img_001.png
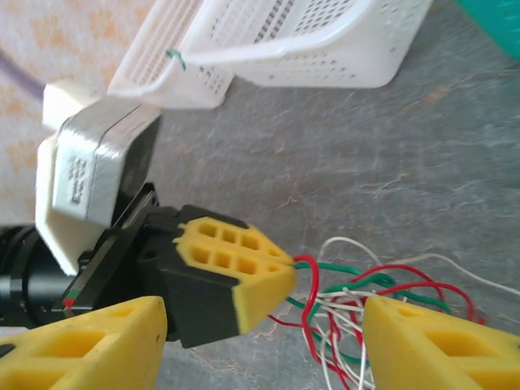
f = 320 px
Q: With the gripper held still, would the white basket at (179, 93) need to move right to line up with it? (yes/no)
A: Yes
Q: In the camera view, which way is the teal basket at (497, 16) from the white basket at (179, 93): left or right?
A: right
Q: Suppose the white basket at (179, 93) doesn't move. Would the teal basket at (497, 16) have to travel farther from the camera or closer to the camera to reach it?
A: farther
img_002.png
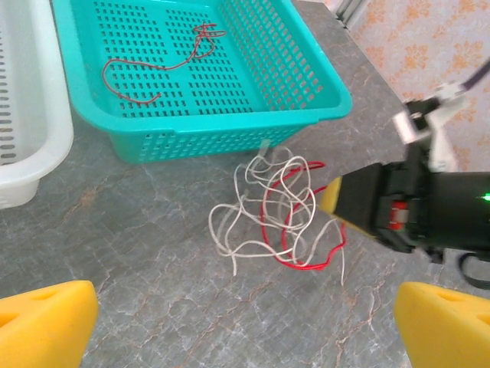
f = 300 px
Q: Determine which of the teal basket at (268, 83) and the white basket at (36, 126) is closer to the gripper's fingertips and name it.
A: white basket
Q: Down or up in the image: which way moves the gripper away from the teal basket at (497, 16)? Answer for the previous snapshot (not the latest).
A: down
